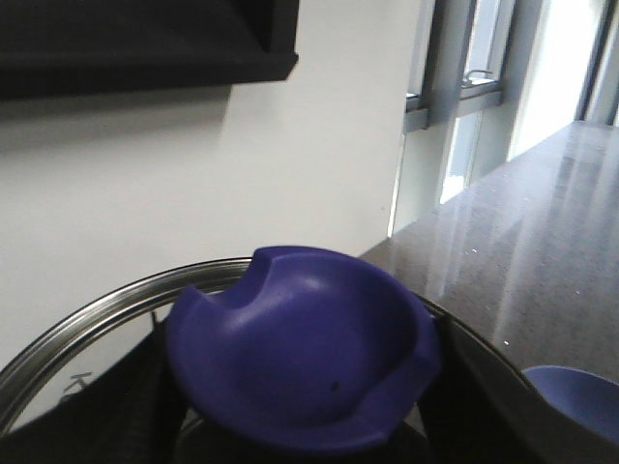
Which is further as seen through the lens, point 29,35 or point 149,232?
point 149,232

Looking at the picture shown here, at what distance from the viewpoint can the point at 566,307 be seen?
690mm

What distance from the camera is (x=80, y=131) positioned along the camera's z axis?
13.79 inches

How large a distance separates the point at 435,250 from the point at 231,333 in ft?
2.411

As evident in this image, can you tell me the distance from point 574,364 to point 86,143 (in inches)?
22.79

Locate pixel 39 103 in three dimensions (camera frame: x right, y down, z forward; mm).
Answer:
(-181, -73, 321)

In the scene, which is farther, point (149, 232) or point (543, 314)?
point (543, 314)

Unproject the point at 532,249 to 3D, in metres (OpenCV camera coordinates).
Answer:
(0.394, 0.066, 0.851)

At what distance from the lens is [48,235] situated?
1.143 feet

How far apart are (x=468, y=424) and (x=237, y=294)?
0.065 metres

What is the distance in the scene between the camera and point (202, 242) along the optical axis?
0.474m

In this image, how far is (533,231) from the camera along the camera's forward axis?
3.039 ft

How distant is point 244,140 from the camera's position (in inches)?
19.26

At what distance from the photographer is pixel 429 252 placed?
80.3cm

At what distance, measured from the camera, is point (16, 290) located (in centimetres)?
33.9

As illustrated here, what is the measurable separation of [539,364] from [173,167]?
47.4 centimetres

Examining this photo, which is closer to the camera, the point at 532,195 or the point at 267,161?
the point at 267,161

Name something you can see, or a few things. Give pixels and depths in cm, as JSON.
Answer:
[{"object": "blue knob", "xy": [301, 366], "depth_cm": 11.4}, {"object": "lid", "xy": [97, 309], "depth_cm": 18.3}]
